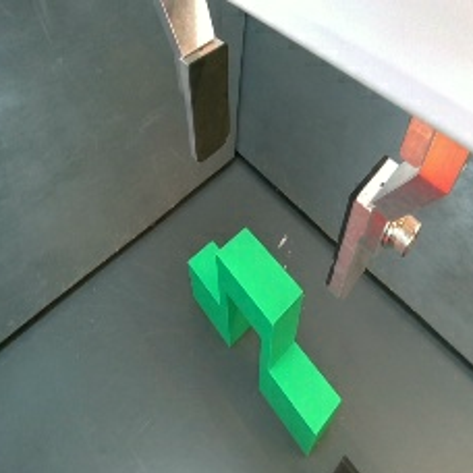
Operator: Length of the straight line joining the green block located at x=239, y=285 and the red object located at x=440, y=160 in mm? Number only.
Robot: 158
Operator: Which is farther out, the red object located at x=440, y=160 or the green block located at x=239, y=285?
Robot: green block
